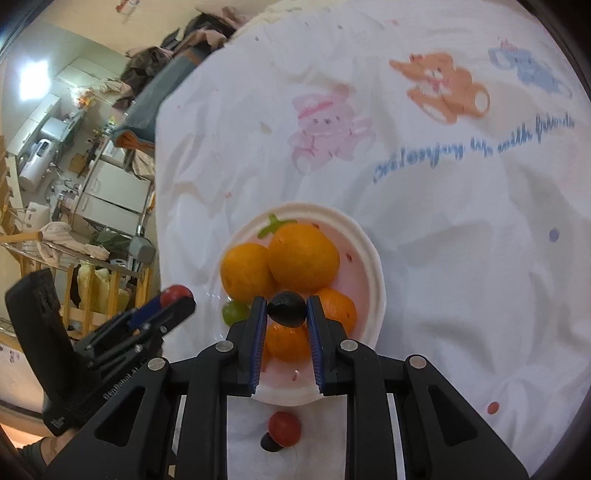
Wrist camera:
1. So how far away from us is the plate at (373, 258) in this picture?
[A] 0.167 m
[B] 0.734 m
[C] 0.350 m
[A] 0.167 m
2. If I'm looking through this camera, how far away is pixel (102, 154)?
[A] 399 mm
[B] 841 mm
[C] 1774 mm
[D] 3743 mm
[C] 1774 mm
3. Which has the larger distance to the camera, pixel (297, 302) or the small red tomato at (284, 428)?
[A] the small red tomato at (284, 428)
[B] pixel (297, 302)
[A] the small red tomato at (284, 428)
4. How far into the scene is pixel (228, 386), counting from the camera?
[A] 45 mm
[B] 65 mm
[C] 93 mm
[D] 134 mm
[B] 65 mm
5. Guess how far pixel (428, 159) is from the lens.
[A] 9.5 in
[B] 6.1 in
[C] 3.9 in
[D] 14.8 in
[B] 6.1 in
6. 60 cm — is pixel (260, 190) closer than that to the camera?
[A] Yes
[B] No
[A] Yes
